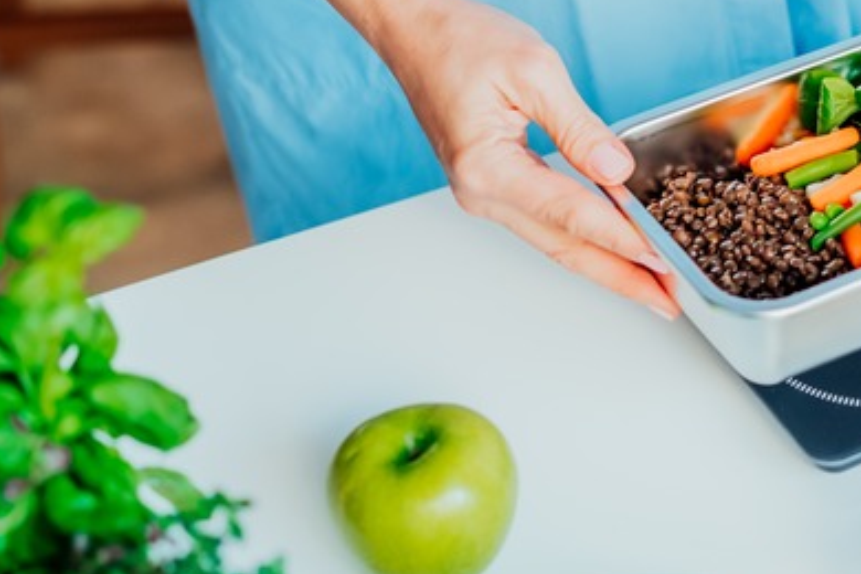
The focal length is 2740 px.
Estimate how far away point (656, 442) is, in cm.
115.4
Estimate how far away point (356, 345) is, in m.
1.20
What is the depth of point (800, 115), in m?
1.19
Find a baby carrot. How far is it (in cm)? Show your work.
Position in the image: (802, 151)
Edges: (751, 168), (857, 131)
Apparent size = sqrt((857 - 751)**2 + (168 - 131)**2) = 112 px
True size ~ 4.8 cm
Distance from the camera = focal length * true size / apparent size = 2740 * 4.8 / 112 = 117.4 cm
